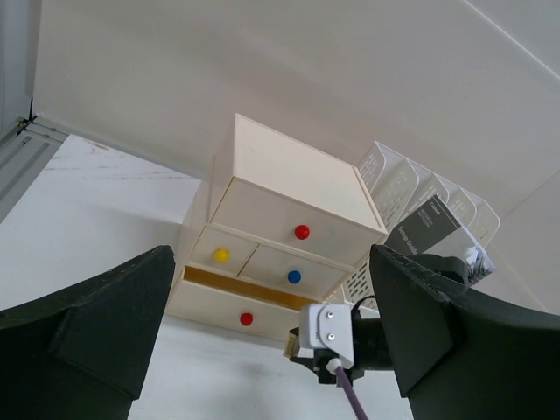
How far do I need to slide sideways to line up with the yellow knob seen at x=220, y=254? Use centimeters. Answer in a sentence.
Relative to the jaws, the side-to-side position of the yellow knob seen at x=220, y=254 is 7.4 cm left.
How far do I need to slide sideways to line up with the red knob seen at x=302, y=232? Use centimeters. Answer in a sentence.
Relative to the jaws, the side-to-side position of the red knob seen at x=302, y=232 is 3.2 cm right.
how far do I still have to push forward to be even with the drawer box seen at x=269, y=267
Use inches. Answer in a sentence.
To be level with the drawer box seen at x=269, y=267, the gripper must still advance 6.5 in.
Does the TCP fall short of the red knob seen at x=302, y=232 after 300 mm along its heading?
no
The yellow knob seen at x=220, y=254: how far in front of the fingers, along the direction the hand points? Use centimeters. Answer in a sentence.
Ignoring sideways offset, the yellow knob seen at x=220, y=254 is ahead of the fingertips along the gripper's pointing direction by 16.2 cm.
